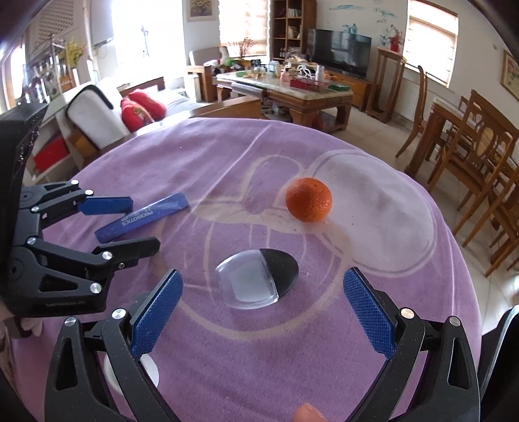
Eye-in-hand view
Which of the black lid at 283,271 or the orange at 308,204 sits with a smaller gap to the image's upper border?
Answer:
the orange
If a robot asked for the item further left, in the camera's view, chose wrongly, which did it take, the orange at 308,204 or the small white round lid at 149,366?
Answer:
the orange
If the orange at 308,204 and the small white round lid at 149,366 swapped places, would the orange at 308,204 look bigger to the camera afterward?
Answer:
yes
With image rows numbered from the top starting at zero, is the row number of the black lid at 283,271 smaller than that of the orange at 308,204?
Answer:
no
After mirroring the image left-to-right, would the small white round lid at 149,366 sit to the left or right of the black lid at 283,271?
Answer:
right
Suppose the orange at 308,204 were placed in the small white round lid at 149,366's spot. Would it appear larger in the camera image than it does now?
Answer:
yes
